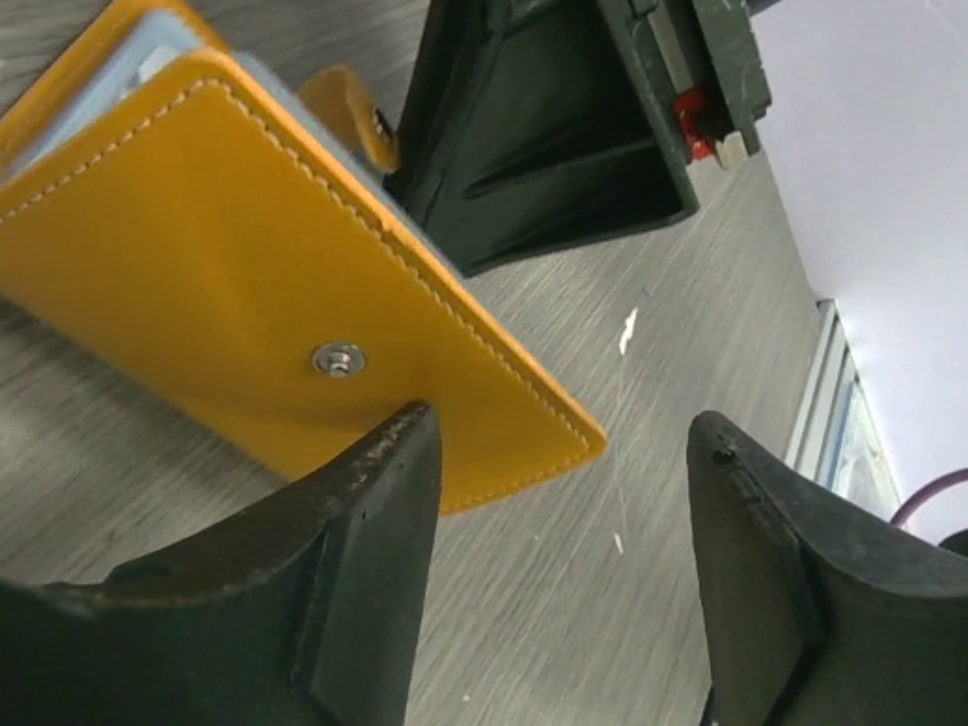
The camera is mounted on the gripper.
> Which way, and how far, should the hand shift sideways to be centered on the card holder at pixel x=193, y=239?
54 mm to the left
